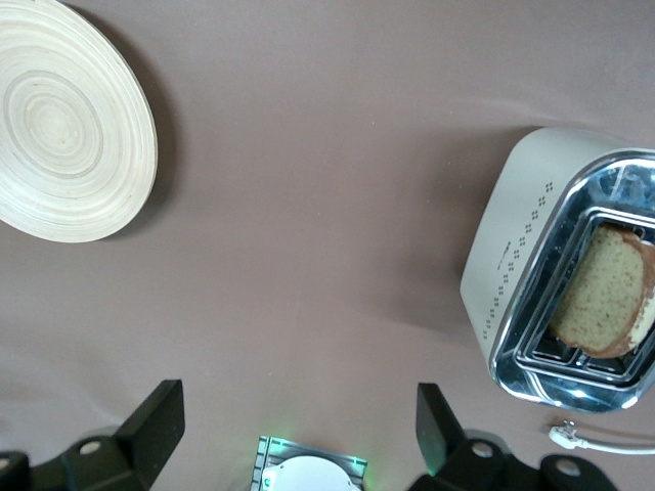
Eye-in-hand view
[request] dist the spot at [161, 105] to the toaster located at [557, 281]?
[reply] around 480 mm
[request] What's the depth of the bread located at [604, 292] in this frame?
[reply] around 319 mm
[request] i need the depth for the toaster located at [557, 281]
[reply] around 336 mm
[request] The spot at [342, 309] nearer to the lens than the spot at [261, 444]?
[reply] yes
